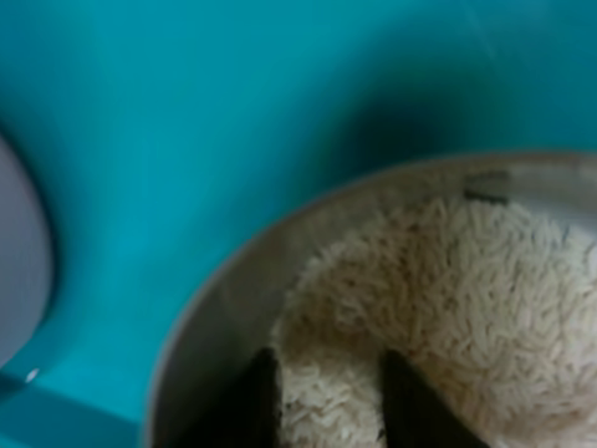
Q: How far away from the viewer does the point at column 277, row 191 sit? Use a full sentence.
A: From the lens, the point at column 277, row 191 is about 0.108 m away.
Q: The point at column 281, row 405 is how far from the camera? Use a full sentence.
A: Looking through the camera, the point at column 281, row 405 is about 0.105 m away.
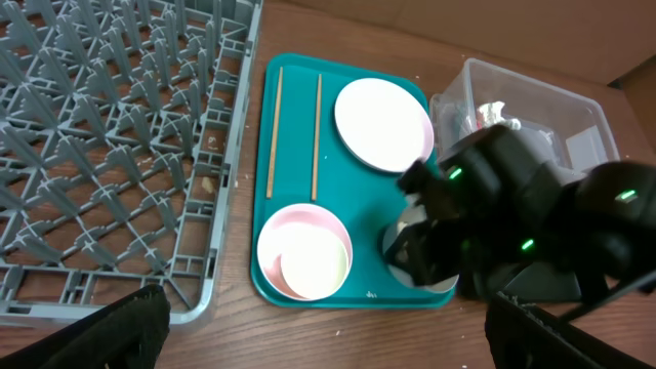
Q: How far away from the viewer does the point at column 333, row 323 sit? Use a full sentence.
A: From the lens, the point at column 333, row 323 is about 0.432 m away.
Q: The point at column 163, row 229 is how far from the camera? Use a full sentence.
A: Looking through the camera, the point at column 163, row 229 is about 0.389 m away.
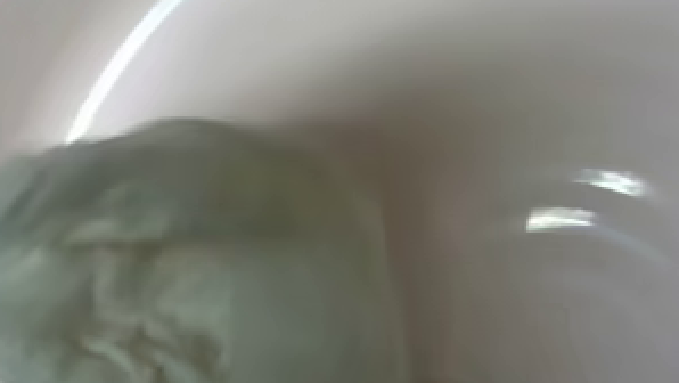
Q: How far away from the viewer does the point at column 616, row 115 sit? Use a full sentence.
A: From the lens, the point at column 616, row 115 is about 0.105 m away.
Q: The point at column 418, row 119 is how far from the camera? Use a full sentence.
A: Looking through the camera, the point at column 418, row 119 is about 0.108 m away.
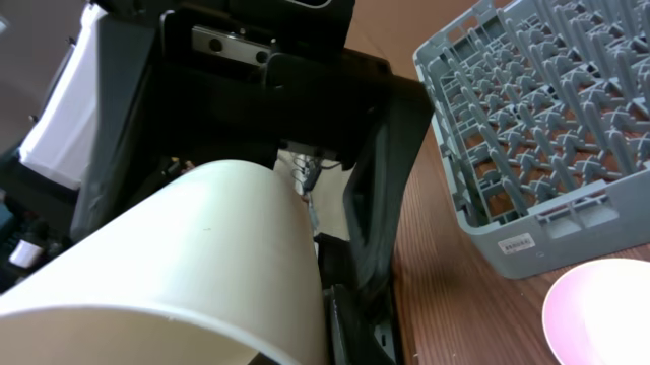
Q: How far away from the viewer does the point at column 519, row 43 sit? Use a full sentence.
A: From the lens, the point at column 519, row 43 is about 0.589 m away.
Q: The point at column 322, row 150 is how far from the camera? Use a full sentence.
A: Looking through the camera, the point at column 322, row 150 is about 0.162 m away.
